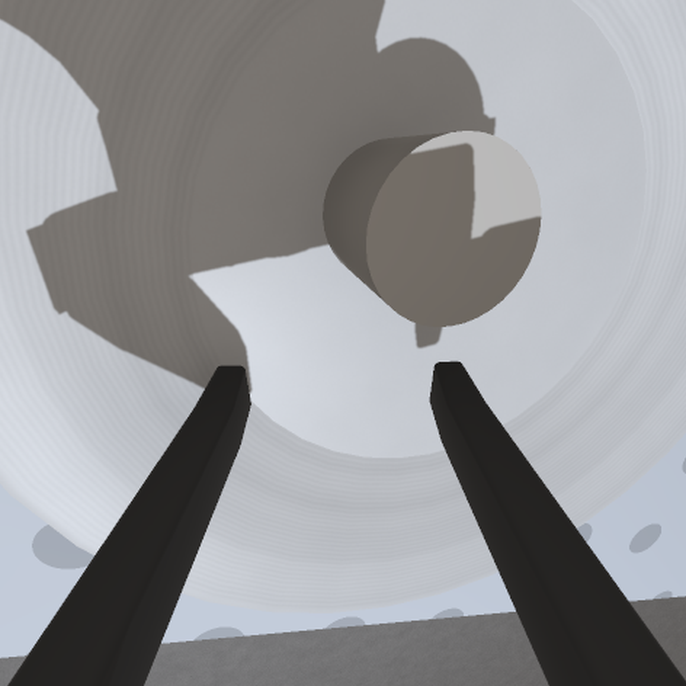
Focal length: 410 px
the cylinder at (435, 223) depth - 8.1 centimetres
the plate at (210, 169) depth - 10.0 centimetres
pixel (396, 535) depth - 16.1 centimetres
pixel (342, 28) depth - 9.4 centimetres
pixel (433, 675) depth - 198.0 centimetres
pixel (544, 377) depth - 16.1 centimetres
